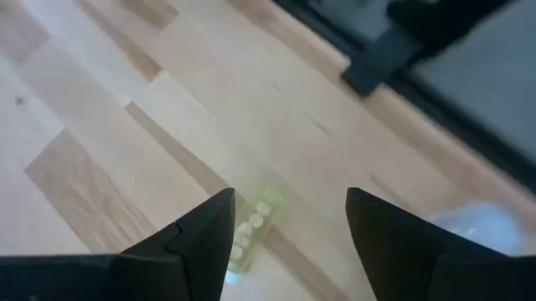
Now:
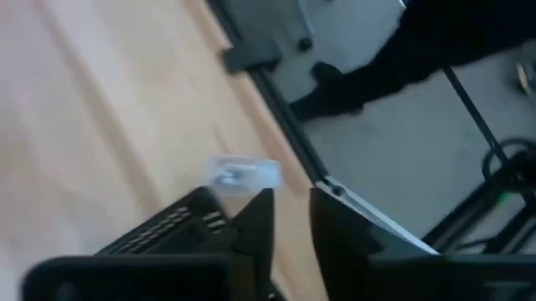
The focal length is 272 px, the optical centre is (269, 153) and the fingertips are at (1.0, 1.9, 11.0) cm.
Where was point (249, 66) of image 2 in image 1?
[383, 78]
